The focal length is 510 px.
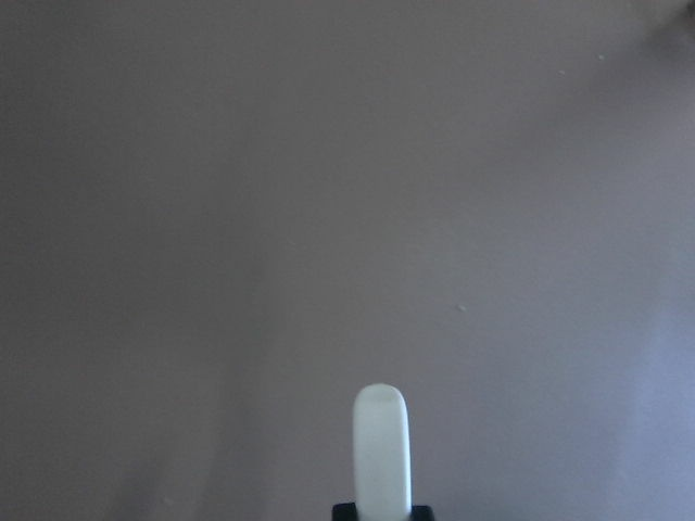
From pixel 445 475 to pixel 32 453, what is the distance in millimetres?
192

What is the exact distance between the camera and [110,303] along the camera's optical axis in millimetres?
224

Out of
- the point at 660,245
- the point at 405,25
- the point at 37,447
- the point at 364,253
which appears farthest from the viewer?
the point at 660,245

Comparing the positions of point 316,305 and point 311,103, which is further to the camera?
point 311,103

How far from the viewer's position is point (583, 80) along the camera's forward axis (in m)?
0.37

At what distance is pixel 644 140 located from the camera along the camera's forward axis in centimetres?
38.1

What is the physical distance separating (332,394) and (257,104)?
156 millimetres

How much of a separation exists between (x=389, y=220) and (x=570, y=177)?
145mm

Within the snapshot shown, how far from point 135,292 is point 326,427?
11.0 cm

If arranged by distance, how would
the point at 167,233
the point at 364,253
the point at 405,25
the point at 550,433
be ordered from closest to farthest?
the point at 167,233 → the point at 364,253 → the point at 550,433 → the point at 405,25

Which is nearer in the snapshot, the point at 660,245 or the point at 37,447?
the point at 37,447

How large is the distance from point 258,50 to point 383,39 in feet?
0.26

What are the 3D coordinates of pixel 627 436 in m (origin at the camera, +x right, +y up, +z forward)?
(0.174, -0.108, 0.313)

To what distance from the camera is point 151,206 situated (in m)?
0.24

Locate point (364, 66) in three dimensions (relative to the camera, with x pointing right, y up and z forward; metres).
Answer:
(0.010, 0.117, 0.300)

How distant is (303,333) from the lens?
9.91 inches

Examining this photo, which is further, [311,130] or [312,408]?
[311,130]

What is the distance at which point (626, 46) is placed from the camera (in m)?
0.40

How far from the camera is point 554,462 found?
0.953ft

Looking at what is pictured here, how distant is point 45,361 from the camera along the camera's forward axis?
0.687ft

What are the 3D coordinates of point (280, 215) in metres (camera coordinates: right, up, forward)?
(-0.035, 0.025, 0.260)

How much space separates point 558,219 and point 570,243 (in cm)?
1.7

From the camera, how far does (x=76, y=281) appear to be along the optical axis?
0.723 ft
